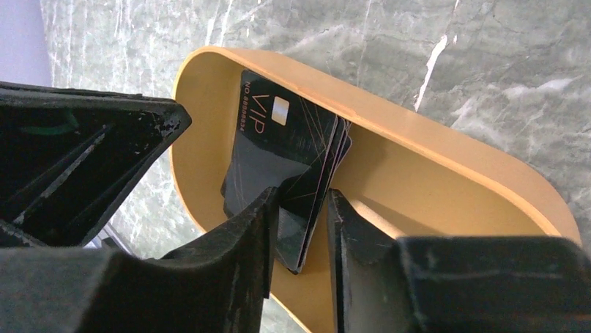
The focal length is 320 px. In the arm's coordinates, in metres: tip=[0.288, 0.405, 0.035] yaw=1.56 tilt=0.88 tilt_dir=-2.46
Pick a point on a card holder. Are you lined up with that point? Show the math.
Card holder: pixel (445, 186)
Spot straight below the gripper: (304, 195)
Error right in the image ≈ 0.057 m
Error up in the image ≈ 0.011 m
Image right, in the arm's axes = (cos(yaw), sin(yaw)) = (cos(1.56), sin(1.56)) = (0.011, 1.000)
Image up, in the arm's axes = (-sin(yaw), cos(yaw)) = (-1.000, 0.011)
Move = error right · image right + error up · image up = 0.057 · (0.011, 1.000) + 0.011 · (-1.000, 0.011) = (-0.010, 0.057) m
New position = tip + move = (0.288, 0.405) + (-0.010, 0.057) = (0.278, 0.462) m
Length of the move = √((-0.010)² + 0.057²) = 0.058 m
Lined up (within 0.02 m)? 0.058 ≥ 0.02, so no
